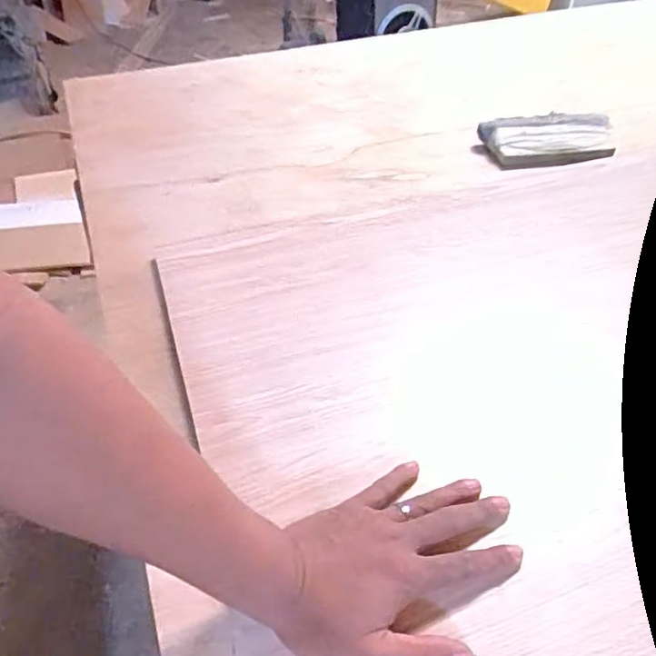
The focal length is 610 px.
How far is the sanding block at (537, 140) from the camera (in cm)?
89.0
